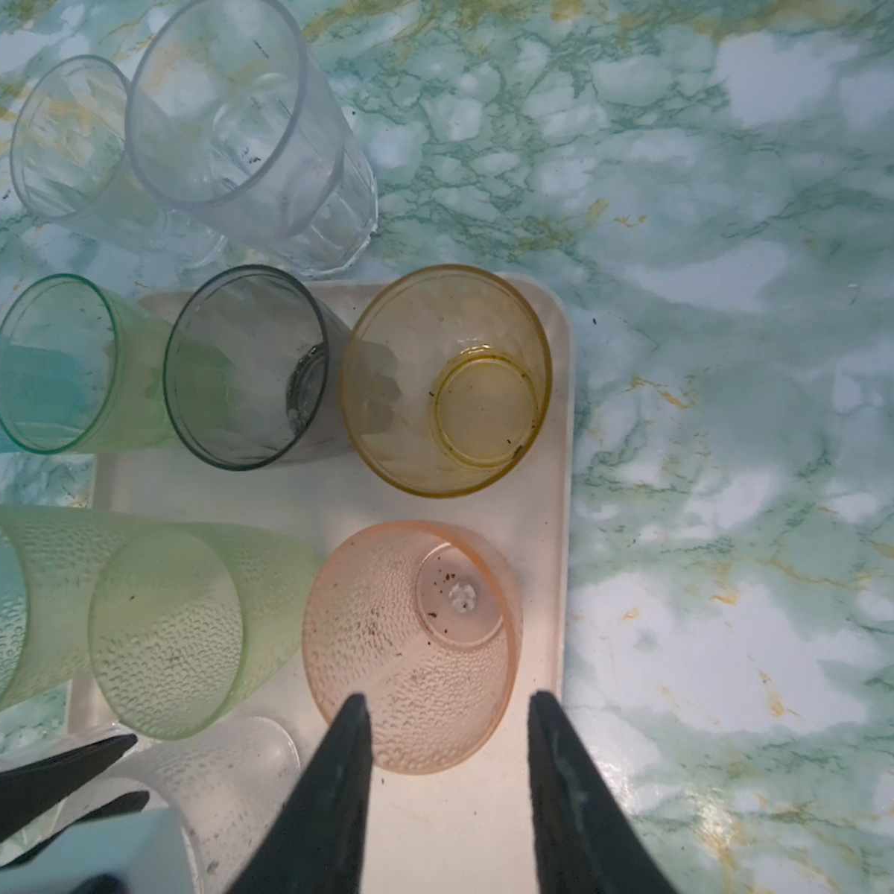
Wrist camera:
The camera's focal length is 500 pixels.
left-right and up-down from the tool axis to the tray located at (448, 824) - 2 mm to the right, 165 mm down
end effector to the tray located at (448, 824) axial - 68 mm
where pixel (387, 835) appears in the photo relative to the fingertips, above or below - below
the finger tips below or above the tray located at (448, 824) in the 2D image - above
